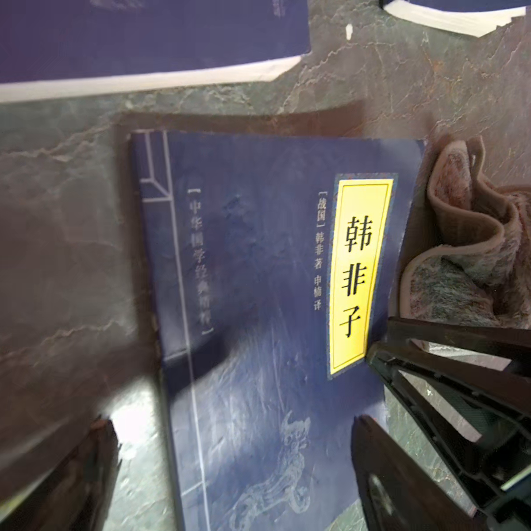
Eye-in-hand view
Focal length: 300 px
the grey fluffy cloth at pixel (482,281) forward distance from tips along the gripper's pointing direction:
5 inches
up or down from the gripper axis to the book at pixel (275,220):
Up
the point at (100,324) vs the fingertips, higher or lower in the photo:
Higher
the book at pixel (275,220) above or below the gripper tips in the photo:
Above
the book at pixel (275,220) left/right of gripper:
Right
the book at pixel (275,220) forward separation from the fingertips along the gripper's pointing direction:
2 inches
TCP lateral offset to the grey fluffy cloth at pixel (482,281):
7 inches to the right
